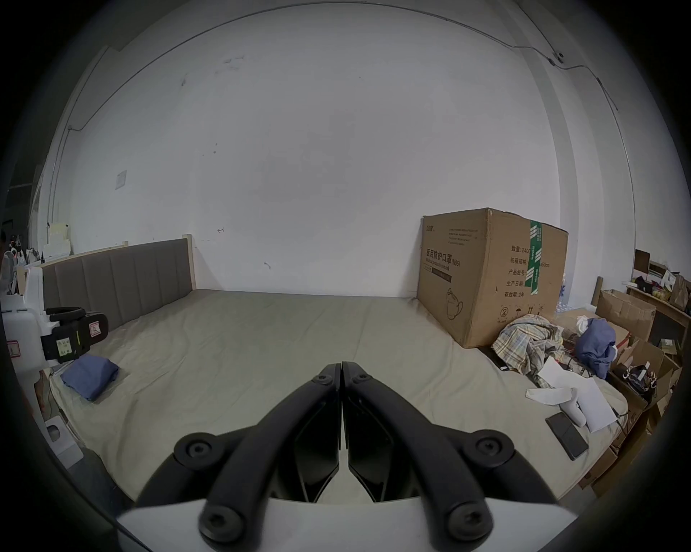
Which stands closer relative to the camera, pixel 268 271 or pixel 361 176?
pixel 361 176

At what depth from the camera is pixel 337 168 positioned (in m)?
1.048

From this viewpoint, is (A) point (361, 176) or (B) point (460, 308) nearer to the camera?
(B) point (460, 308)

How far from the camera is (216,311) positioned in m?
0.855

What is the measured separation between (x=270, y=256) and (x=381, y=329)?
30.78 inches

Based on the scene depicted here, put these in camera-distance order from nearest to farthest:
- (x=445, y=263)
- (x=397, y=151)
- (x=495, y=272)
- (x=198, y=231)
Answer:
1. (x=495, y=272)
2. (x=445, y=263)
3. (x=397, y=151)
4. (x=198, y=231)

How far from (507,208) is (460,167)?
445mm

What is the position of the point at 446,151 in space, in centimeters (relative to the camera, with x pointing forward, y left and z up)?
(99.0, -60.9, 75.5)

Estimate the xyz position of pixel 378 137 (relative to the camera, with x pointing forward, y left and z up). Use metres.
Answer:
(0.995, -0.189, 0.803)

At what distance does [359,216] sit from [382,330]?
2.116ft

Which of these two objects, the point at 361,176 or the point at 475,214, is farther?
the point at 361,176

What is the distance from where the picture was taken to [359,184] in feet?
3.507

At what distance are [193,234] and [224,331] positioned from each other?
893mm

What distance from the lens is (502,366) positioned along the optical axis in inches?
19.08

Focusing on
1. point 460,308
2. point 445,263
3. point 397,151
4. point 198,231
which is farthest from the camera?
point 198,231

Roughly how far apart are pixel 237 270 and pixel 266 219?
15.00 inches

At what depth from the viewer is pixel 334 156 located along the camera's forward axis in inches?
40.62

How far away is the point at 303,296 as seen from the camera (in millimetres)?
1142

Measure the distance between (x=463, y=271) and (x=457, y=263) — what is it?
2.03 inches

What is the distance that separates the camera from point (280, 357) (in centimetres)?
56.5

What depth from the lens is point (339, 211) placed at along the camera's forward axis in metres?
1.107

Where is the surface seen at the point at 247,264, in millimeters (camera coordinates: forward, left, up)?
(1181, 611, 75)

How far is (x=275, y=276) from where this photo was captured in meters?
1.195
